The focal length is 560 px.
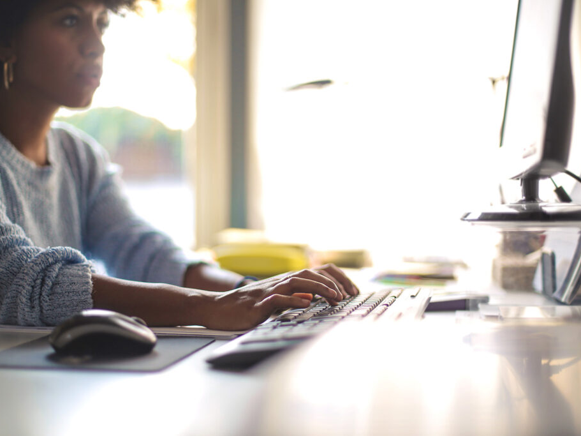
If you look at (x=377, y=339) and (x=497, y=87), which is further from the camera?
(x=497, y=87)

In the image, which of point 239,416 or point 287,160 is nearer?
point 239,416

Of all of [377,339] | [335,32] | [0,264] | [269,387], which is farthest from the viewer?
[335,32]

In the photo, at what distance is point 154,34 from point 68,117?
1.87 ft

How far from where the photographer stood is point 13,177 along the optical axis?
3.57 ft

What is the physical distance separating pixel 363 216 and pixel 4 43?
5.53ft

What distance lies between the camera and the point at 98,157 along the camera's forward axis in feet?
4.73

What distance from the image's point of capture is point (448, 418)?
360 mm

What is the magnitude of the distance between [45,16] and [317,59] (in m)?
1.63

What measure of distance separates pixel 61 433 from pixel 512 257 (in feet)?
2.80

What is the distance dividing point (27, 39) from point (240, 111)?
5.84 ft

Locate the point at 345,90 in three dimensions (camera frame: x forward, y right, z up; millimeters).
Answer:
(2537, 252, 581)

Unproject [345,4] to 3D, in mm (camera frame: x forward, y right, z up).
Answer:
(2548, 253, 977)

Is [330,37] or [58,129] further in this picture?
[330,37]

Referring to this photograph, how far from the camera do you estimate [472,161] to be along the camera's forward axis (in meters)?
2.21

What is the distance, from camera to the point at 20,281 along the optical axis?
2.47ft

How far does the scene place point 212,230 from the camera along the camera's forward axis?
2.87 m

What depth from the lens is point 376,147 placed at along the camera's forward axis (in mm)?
2483

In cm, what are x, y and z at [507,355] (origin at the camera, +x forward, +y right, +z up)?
(57, 22, -14)

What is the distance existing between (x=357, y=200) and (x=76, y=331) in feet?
6.66

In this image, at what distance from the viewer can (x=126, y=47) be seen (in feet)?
8.51

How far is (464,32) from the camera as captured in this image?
225cm

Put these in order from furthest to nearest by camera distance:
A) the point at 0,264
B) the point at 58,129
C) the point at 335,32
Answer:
the point at 335,32 → the point at 58,129 → the point at 0,264
